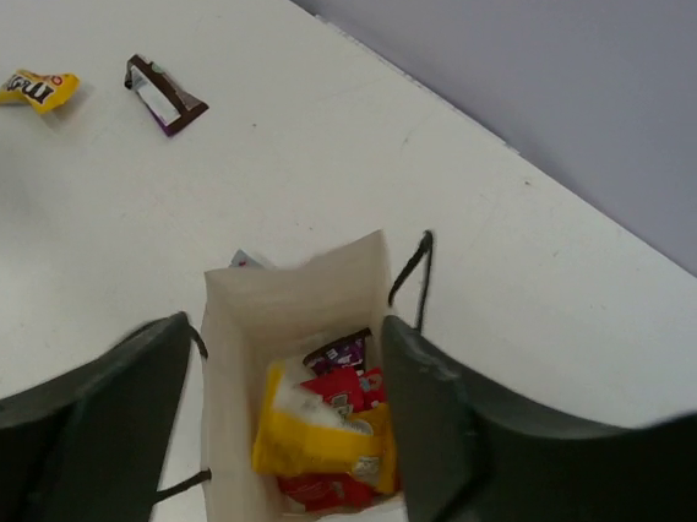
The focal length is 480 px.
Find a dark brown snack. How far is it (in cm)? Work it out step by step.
Position in the image: (175, 107)
Edges: (128, 61), (189, 123)
Apparent span = sqrt((189 - 128)**2 + (123 - 61)**2) = 87 px
Physical span ~ 10.5 cm
Depth = focal length * physical span / apparent span = 480 * 10.5 / 87 = 57.9 cm
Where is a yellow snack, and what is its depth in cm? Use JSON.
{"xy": [48, 91], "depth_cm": 56.6}
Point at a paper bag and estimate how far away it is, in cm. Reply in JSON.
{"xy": [268, 326], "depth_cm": 33.4}
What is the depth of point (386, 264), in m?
0.250
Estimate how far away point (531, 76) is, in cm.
43.7
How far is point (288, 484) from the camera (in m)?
0.358
